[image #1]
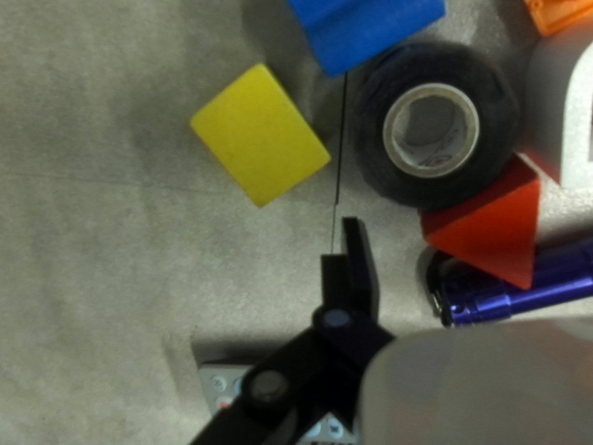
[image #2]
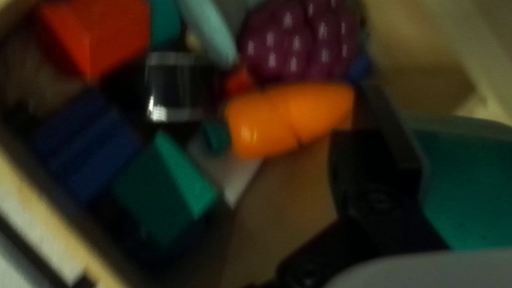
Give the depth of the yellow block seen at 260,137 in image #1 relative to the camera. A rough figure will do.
0.15 metres.
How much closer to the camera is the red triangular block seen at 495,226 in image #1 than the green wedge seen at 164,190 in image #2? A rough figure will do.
0.14 metres.
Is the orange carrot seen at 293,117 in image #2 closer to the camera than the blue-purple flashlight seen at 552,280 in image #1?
No.
